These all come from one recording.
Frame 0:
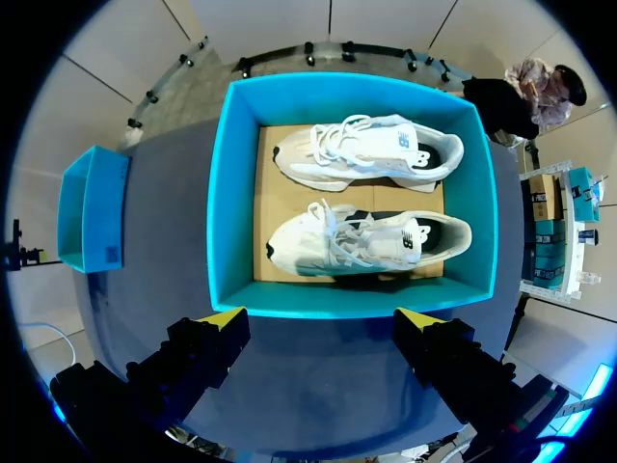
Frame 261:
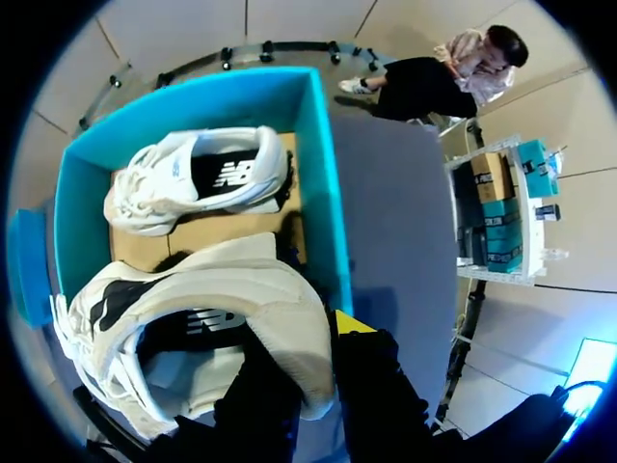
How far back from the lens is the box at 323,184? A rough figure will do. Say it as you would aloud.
Seven inches.
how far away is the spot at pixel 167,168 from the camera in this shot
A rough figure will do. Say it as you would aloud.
Six inches.
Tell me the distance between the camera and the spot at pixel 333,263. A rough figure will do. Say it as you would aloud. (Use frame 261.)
Seven inches.
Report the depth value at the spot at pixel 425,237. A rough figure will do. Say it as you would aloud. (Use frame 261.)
Fourteen inches.
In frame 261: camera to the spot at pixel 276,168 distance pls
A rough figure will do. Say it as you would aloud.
Seven inches.
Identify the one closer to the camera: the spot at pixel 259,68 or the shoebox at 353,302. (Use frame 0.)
The shoebox at 353,302.
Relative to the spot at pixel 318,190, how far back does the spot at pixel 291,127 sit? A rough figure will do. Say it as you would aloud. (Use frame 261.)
Three inches.
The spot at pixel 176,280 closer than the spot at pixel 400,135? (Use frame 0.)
No.
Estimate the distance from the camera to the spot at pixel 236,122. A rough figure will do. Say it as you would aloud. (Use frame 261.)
Nine inches.
